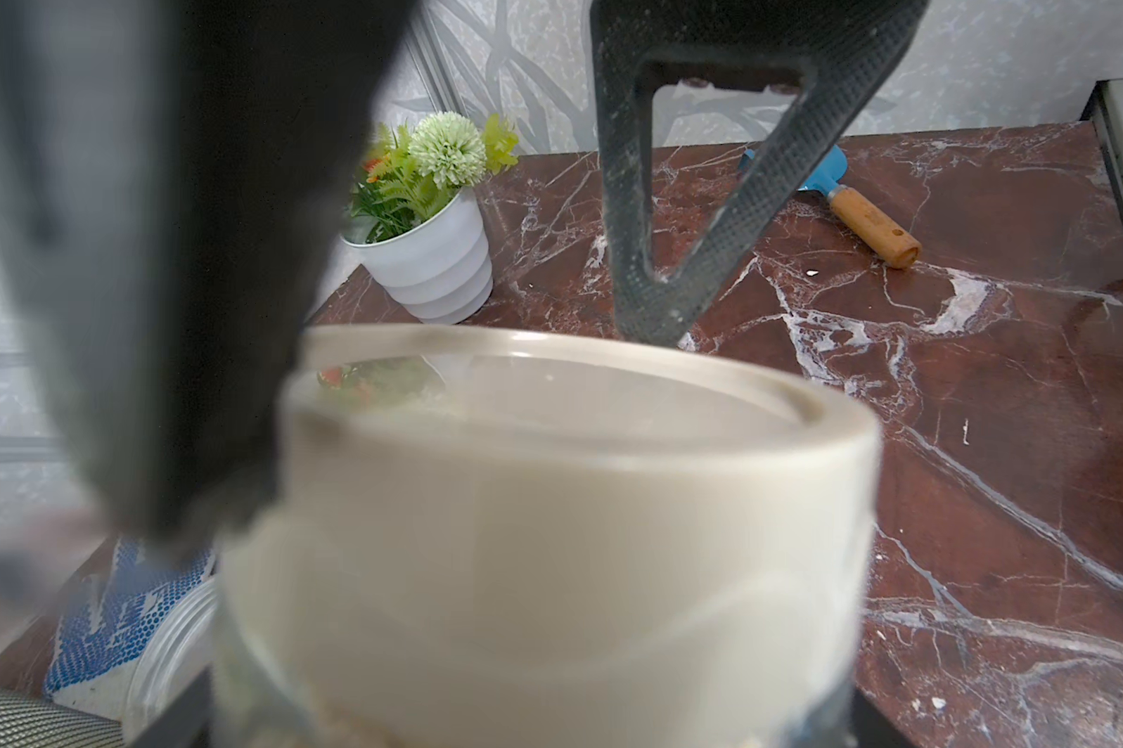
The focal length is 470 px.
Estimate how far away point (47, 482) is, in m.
0.433
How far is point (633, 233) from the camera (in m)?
0.113
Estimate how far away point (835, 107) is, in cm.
9.3
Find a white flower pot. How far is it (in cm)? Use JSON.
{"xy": [430, 265], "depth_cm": 41.9}
